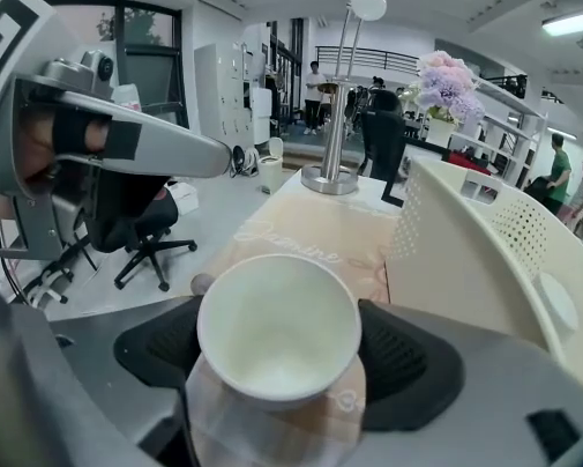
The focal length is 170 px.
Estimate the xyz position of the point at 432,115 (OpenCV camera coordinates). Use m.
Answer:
(0.292, -0.231, 0.254)

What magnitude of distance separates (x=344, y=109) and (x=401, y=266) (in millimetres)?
339

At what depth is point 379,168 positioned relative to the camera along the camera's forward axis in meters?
1.157

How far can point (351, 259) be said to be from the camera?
24.1 centimetres

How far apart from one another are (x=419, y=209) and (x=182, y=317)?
19.7 centimetres

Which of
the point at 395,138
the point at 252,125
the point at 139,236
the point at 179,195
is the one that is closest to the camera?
the point at 139,236

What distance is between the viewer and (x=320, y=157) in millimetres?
2707

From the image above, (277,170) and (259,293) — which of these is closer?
(259,293)

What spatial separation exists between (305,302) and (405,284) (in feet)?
0.406

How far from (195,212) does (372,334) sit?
1.913 metres

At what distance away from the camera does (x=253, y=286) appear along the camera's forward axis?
92mm

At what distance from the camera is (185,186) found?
5.390 feet

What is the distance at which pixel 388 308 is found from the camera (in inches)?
2.84

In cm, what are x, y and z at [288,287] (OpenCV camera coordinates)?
(-0.2, 2.9, 9.3)

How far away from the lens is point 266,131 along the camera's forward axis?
3.029m

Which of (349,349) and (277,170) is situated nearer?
(349,349)

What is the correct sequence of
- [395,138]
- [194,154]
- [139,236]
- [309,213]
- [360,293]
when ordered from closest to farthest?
[194,154], [360,293], [309,213], [139,236], [395,138]

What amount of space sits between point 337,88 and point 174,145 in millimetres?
377

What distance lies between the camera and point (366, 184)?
1.460 feet

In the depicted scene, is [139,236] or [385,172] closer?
[139,236]

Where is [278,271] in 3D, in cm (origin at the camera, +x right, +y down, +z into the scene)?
(-0.7, 2.1, 9.5)

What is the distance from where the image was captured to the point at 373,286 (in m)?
0.206

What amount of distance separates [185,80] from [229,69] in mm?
671
